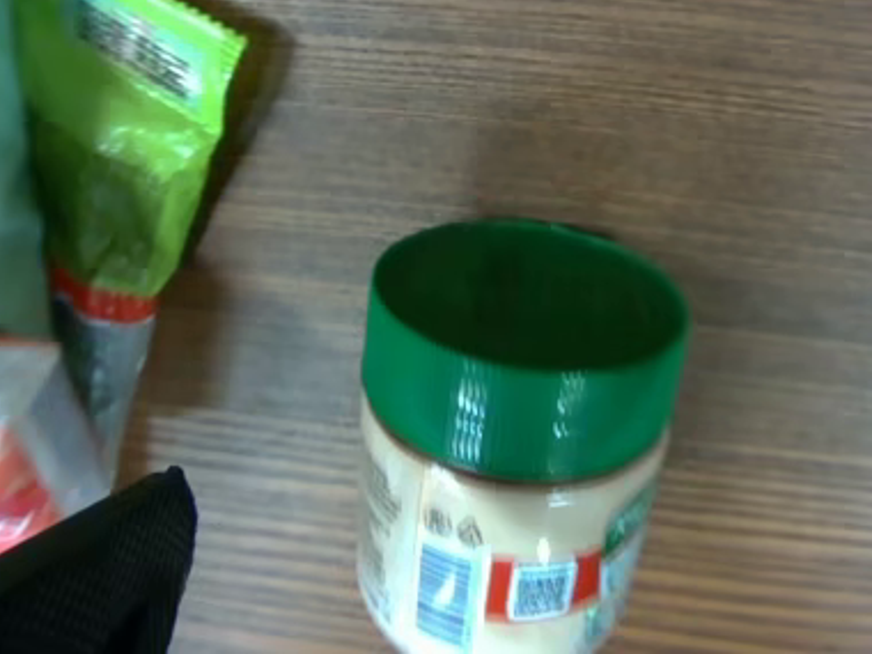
(1) From the camera's view, which side of the green packet at pixel (125, 58) faces away from the green-lidded jar at pixel (528, 320), left or right, so a sideways reach there won't hit the green-lidded jar at pixel (528, 320)? Return JSON.
Solution: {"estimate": "left"}
(2) Which direction should a lid resting on the green packet at pixel (125, 58) be shifted in the image to cover the green-lidded jar at pixel (528, 320) instead, right or left? Return JSON.
Solution: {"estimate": "right"}
